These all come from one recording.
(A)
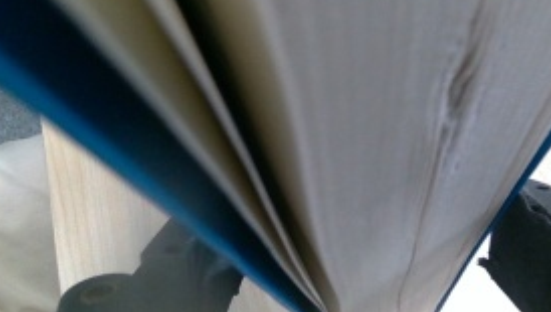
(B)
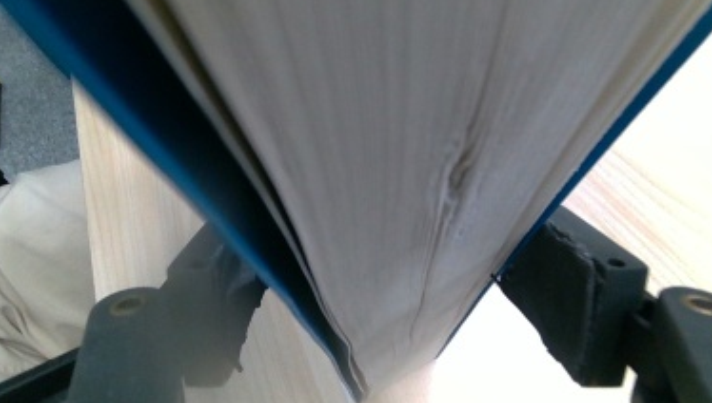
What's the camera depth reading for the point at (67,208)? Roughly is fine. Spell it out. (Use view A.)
thirty centimetres
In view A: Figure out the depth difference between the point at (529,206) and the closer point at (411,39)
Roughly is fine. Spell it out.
four centimetres
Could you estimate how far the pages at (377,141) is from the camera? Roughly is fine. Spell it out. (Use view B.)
five centimetres
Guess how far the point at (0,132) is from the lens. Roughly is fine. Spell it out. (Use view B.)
one hundred twenty centimetres
